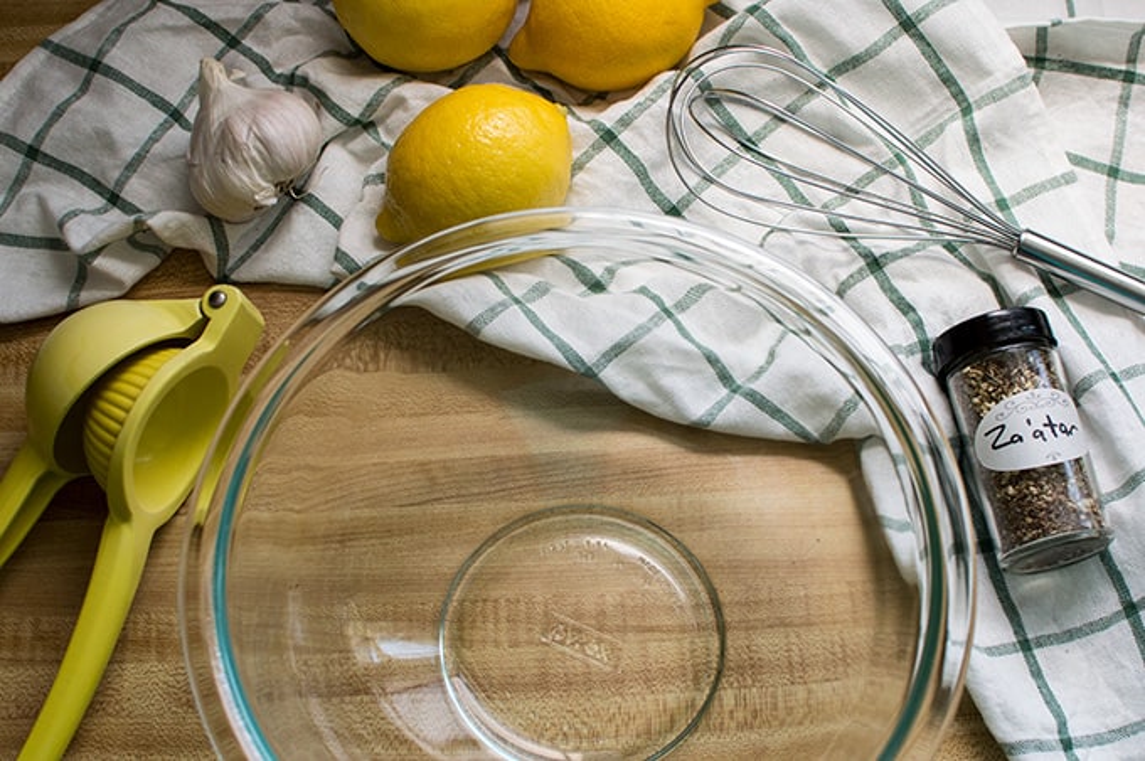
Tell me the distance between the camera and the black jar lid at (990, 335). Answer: About 678 mm
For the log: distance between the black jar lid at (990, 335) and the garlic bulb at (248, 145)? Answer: About 300 mm
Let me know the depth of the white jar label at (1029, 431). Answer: About 674 mm
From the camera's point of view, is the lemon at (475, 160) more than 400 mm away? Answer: Yep
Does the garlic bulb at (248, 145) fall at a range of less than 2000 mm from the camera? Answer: Yep
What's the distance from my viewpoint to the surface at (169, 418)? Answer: About 696 mm
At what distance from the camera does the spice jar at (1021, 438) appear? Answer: About 675 mm
